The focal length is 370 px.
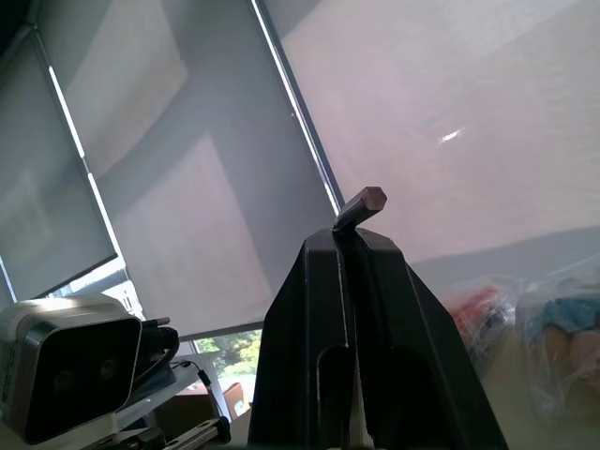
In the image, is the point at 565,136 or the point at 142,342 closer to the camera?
the point at 142,342

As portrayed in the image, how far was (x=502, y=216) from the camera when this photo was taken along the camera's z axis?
77.0 centimetres

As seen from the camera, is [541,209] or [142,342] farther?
[541,209]

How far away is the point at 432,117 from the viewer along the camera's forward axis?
31.31 inches

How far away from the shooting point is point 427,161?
0.824 metres

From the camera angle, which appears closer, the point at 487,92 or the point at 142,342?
the point at 142,342

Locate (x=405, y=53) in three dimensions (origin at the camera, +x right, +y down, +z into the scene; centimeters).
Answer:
(24.0, -36.8, 79.6)

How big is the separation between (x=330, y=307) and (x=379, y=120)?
855mm

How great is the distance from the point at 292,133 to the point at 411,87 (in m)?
0.319

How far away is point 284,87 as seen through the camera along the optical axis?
3.170 feet

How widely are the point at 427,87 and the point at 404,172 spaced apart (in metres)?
0.189

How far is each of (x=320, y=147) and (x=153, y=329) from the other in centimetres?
82.3

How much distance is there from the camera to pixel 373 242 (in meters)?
0.080

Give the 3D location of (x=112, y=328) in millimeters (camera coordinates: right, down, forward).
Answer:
(-72, 42, 147)

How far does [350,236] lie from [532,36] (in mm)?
794

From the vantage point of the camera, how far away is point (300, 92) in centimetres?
95.7

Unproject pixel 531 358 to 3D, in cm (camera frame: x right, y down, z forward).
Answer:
(29.8, 16.9, 46.2)

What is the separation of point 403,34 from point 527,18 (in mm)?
228

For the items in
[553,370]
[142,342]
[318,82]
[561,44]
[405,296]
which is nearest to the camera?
[405,296]

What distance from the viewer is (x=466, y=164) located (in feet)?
2.560

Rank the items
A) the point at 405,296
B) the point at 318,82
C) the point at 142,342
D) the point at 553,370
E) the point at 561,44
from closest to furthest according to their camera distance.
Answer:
1. the point at 405,296
2. the point at 142,342
3. the point at 553,370
4. the point at 561,44
5. the point at 318,82

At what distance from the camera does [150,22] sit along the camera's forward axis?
47.16 inches

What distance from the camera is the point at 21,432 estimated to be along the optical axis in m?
0.127
